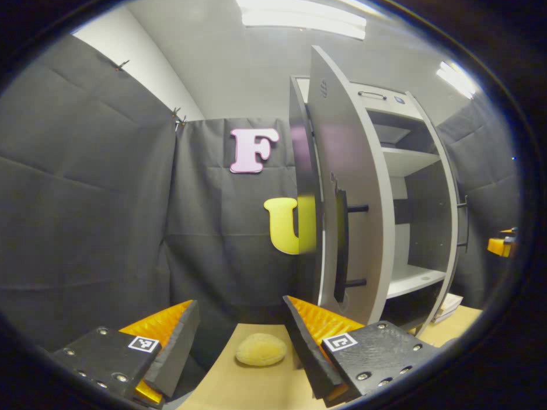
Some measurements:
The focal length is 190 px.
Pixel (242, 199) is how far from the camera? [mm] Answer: About 1008 millimeters from the camera.
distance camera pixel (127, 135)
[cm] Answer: Pixel (127, 135) sits about 62.4 centimeters away.
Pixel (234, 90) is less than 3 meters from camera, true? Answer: Yes
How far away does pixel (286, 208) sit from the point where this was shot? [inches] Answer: Roughly 39.2 inches from the viewpoint.
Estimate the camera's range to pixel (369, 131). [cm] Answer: 20.0 centimeters or so.
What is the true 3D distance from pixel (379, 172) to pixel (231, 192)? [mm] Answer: I get 898 millimeters.
